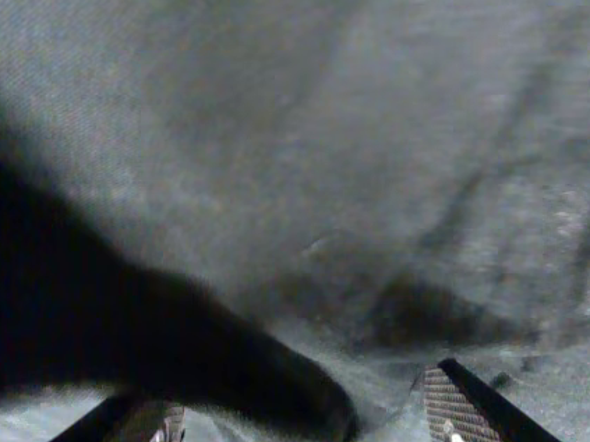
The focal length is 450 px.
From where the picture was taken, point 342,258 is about 10 cm away.
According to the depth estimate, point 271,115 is 9 cm from the camera.
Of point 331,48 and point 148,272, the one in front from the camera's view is point 331,48.
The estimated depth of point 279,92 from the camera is 9 cm.
